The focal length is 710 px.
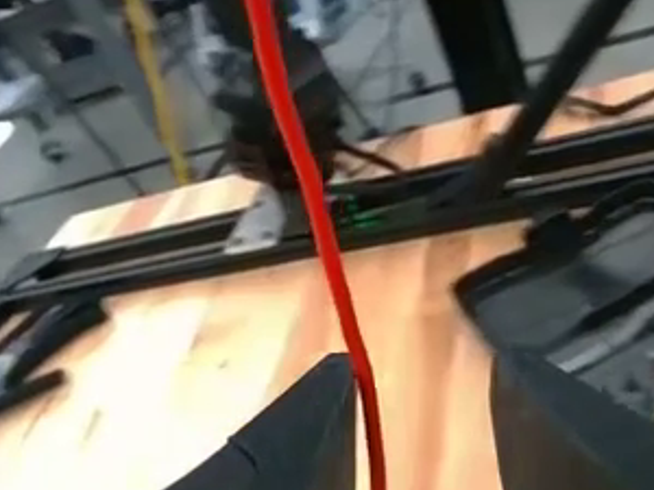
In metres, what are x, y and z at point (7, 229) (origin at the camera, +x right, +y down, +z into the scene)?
(-1.460, -0.068, 3.307)

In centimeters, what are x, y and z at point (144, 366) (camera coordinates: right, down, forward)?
(-14.6, 9.9, 57.6)

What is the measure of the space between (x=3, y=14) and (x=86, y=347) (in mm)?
3306

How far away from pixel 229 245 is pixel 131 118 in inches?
119.34

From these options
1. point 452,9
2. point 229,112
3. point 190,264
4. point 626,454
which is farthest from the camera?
point 452,9

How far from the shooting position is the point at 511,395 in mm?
92

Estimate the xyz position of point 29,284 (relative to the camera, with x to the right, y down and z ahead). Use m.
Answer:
(-0.308, 0.041, 0.746)

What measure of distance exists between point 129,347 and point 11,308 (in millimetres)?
204

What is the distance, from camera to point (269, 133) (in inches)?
20.83

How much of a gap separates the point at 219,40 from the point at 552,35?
2.325m

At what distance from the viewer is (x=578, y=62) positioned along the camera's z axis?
442 millimetres

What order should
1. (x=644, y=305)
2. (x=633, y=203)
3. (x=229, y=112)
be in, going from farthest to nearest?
1. (x=229, y=112)
2. (x=633, y=203)
3. (x=644, y=305)

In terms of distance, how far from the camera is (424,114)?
239.1cm

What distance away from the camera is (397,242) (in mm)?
567

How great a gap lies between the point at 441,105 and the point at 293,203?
1.908 m

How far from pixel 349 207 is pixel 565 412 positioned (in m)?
0.523

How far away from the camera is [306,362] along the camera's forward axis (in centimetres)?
49.8

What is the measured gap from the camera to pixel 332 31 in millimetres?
2433

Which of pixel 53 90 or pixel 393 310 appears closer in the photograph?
pixel 393 310

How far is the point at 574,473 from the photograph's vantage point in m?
0.073

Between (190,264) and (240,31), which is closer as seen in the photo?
(240,31)

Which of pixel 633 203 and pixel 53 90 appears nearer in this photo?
pixel 633 203

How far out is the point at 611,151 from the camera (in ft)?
1.713
